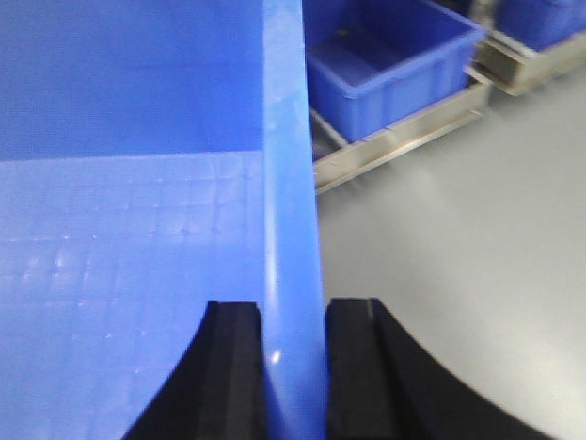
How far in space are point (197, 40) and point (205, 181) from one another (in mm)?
93

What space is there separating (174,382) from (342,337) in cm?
3.6

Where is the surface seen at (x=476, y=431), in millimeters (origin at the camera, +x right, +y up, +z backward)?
(25, -29, -66)

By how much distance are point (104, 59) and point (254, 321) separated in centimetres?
23.0

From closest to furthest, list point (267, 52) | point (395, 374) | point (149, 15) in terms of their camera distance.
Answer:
point (395, 374) < point (267, 52) < point (149, 15)

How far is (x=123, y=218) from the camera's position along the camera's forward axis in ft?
1.015

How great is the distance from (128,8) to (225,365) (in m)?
0.238

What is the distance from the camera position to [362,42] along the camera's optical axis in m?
1.656

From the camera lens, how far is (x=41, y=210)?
1.055ft

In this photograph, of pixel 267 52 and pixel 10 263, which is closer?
pixel 267 52

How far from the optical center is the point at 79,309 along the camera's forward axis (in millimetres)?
282

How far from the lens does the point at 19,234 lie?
32.1 centimetres

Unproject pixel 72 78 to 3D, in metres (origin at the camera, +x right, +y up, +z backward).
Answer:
(-0.131, 0.084, -0.278)

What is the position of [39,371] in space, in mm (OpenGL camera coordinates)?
(-142, -85, -267)

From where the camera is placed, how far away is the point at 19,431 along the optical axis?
252 millimetres

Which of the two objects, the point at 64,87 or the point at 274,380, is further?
the point at 64,87

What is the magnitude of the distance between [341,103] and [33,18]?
3.295 feet

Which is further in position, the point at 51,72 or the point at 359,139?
the point at 359,139

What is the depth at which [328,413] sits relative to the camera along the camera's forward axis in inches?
3.42

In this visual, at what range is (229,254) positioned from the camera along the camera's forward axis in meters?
0.332

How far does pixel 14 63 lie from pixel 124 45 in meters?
0.070

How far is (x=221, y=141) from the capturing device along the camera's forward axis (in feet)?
1.013

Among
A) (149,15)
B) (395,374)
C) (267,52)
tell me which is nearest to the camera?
(395,374)
